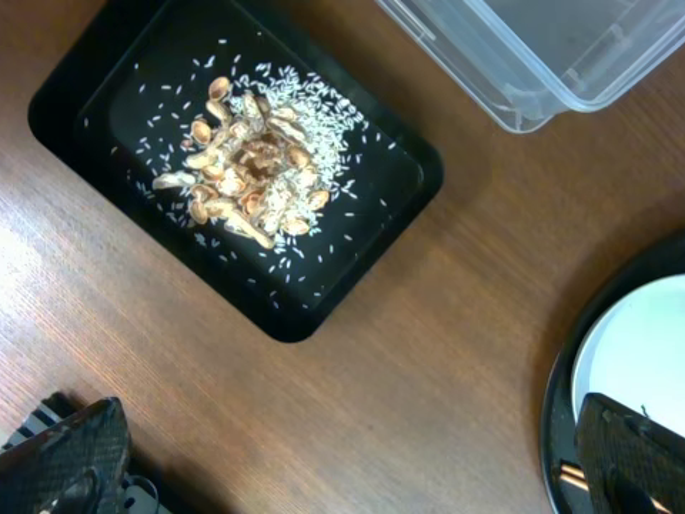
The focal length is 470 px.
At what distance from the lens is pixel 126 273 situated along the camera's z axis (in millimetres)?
393

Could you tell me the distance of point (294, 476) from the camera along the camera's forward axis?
0.41 metres

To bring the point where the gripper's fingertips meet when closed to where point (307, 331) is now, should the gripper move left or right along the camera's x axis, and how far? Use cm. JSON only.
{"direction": "left", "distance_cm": 3.0}

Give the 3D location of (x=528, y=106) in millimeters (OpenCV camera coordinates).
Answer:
(148, -120, 363)

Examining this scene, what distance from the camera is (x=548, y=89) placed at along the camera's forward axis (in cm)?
27.8

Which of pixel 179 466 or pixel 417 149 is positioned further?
pixel 179 466

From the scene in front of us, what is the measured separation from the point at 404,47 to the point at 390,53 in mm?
12

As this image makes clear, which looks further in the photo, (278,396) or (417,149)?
(278,396)

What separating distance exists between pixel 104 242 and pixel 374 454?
292 millimetres

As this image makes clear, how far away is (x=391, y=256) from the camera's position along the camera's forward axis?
0.39 meters

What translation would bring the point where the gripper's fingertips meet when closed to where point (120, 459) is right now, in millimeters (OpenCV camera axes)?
(-48, 8, 1)

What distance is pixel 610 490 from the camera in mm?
83

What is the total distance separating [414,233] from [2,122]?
0.35m

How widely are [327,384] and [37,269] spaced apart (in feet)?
0.86

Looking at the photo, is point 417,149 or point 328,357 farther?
point 328,357

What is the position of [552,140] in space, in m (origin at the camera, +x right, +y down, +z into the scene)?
(0.172, -0.095, 0.372)

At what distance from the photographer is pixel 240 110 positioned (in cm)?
37.2

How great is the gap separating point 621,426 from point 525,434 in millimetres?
357

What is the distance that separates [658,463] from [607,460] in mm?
15

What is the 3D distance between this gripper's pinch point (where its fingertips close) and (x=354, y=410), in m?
0.32

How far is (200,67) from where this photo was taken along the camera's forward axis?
0.37m

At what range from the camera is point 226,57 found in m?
0.37

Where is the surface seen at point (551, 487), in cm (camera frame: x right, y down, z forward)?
(17.9, 19.7, 38.8)

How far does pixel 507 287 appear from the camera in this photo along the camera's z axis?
0.38 meters

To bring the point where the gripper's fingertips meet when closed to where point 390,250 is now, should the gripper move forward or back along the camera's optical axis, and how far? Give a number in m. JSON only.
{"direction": "forward", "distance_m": 0.289}
